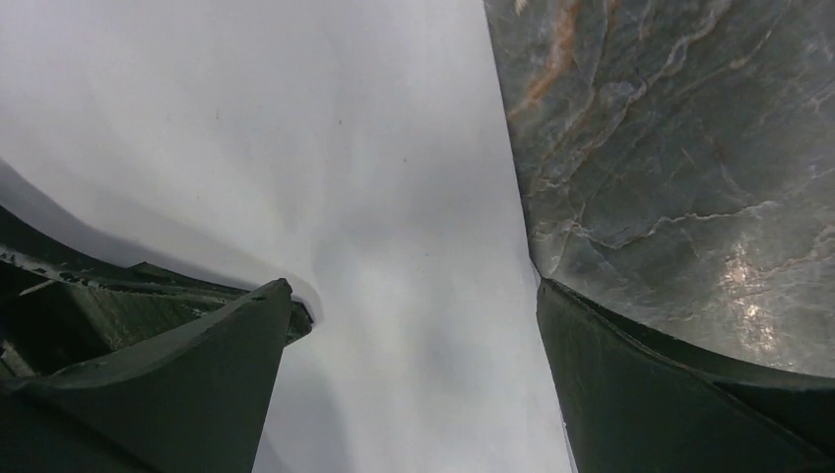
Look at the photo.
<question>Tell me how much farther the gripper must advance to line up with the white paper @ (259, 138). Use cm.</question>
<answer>About 6.7 cm</answer>
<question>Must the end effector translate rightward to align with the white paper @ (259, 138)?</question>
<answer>No</answer>
